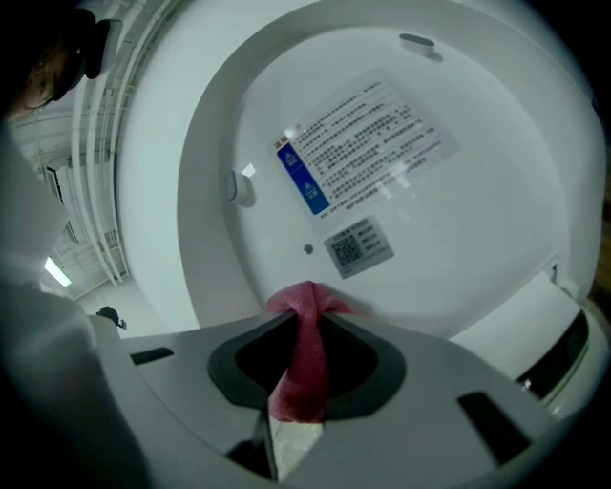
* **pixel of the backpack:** not in the image
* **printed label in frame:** true
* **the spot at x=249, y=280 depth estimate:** 162 millimeters
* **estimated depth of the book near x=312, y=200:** not in the image
